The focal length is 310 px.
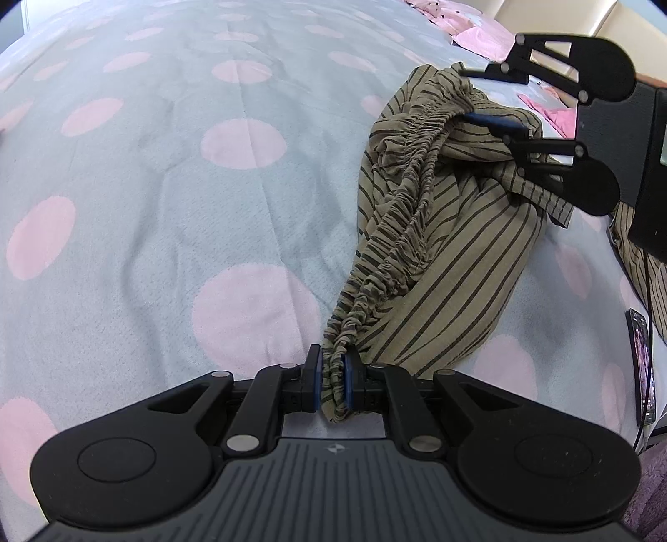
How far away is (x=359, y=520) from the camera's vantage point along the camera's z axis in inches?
1.61

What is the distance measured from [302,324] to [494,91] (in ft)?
2.053

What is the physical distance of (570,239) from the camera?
0.885 feet

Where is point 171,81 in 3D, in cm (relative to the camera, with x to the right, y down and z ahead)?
(-16.9, -20.5, 22.5)

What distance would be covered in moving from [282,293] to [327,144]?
0.134 meters

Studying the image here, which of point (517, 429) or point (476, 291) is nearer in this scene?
point (517, 429)

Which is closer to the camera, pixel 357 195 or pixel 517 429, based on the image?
pixel 517 429

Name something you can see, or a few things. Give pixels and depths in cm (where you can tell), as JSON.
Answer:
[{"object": "phone", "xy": [642, 367]}, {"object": "gathered elastic waistband", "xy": [399, 225], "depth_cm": 17.4}]

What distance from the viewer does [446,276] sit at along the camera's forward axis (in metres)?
0.175

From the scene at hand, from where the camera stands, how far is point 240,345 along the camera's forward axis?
0.462 feet

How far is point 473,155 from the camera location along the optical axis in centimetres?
19.7

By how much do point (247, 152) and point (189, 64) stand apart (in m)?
0.184

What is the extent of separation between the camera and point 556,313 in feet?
0.710

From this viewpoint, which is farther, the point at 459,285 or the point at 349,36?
the point at 349,36

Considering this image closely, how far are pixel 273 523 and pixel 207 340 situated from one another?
112mm

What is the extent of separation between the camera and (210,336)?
139 mm

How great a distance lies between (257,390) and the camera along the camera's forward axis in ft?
0.277

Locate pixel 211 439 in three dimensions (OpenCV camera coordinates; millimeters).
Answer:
(-34, 41, 70)
